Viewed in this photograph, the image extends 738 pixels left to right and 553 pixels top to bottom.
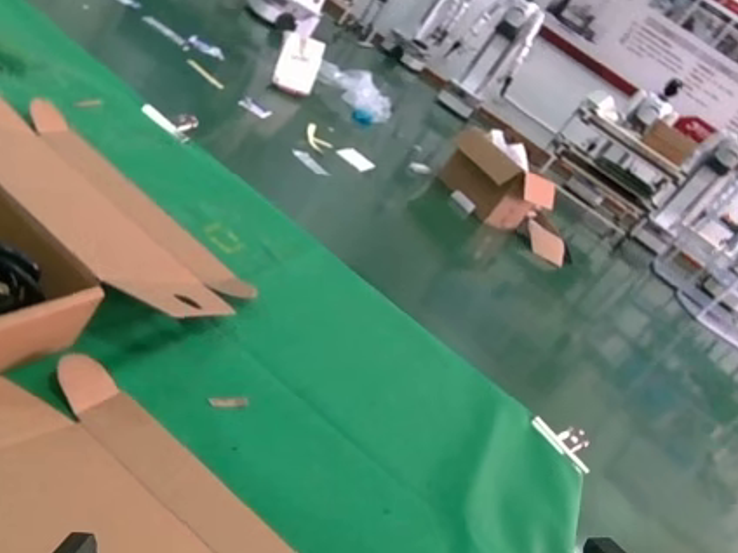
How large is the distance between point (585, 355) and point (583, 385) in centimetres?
36.0

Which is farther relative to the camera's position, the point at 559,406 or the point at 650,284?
the point at 650,284

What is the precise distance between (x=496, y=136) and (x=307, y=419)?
4349 millimetres

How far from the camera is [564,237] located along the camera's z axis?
212.75 inches

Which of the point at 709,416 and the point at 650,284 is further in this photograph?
the point at 650,284

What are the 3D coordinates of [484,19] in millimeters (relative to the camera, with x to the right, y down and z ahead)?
(1095, -2451, 6578)

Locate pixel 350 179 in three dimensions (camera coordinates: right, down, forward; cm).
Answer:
(-10.4, -52.4, 370.5)

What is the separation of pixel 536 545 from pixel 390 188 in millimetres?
3458

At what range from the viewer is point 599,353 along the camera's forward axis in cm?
377.1

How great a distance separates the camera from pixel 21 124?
618 millimetres

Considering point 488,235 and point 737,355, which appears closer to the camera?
point 488,235

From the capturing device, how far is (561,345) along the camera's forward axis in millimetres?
3536

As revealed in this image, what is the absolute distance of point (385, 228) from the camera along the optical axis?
3.433 m

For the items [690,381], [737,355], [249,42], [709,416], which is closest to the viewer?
[709,416]

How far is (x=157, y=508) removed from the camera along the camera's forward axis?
382mm

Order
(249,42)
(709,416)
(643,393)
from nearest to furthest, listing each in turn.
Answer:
(643,393) < (709,416) < (249,42)

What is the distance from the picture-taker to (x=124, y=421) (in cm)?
41.9

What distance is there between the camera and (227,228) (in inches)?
28.34

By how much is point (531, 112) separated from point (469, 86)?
644 mm

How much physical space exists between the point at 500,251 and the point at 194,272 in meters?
3.778

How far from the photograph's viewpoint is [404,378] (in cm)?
69.4

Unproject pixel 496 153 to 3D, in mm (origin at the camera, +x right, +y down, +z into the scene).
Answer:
(788, -767, 4337)

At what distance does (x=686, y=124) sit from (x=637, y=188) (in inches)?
27.98
